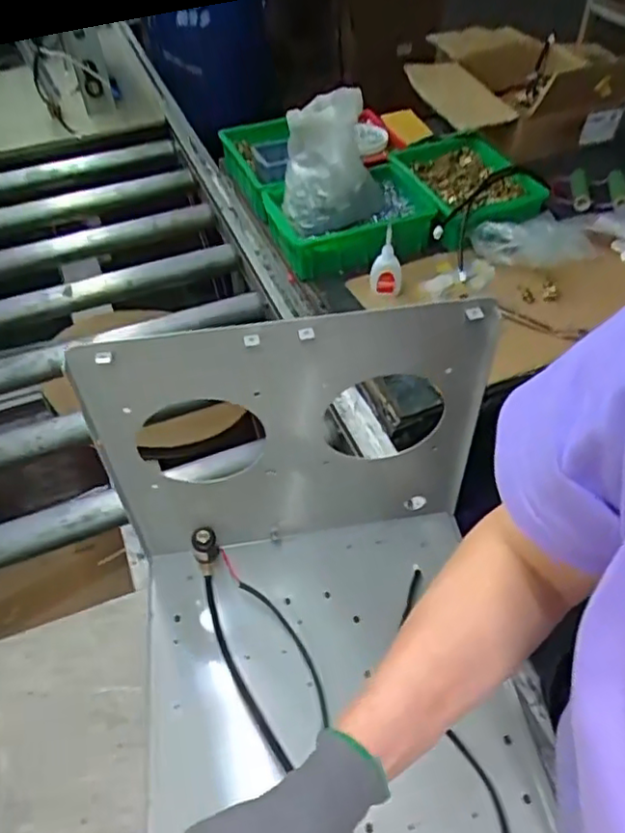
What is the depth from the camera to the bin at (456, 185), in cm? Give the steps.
Edge pixels: (429, 235), (547, 185)
Real span across the view: about 21.1 cm
Span in pixels = sqrt((547 - 429)^2 + (235 - 185)^2) = 128 px
Focal length: about 640 px
Depth = focal length * real span / span in pixels = 640 * 21.1 / 128 = 105.5 cm
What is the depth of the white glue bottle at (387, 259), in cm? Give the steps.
Edge pixels: (388, 224), (388, 295)
Real span across the view: about 10.3 cm
Span in pixels = 295 - 224 = 71 px
Depth = focal length * real span / span in pixels = 640 * 10.3 / 71 = 92.8 cm
